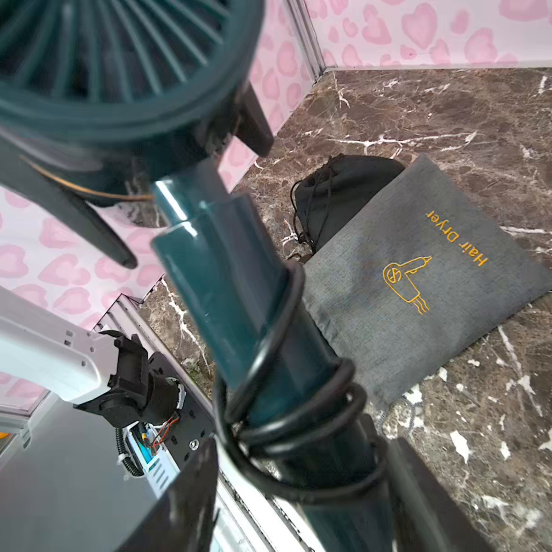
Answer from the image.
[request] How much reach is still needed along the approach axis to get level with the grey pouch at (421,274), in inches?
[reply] Close to 11.2 in.
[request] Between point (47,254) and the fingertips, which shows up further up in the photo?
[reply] In the photo, point (47,254) appears further up.
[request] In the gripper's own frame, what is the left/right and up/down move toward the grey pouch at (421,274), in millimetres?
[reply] In gripper coordinates, pointing the fingers straight at the grey pouch at (421,274) calls for a shift of 148 mm to the right and 82 mm down.
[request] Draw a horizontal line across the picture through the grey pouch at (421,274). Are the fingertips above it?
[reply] No.
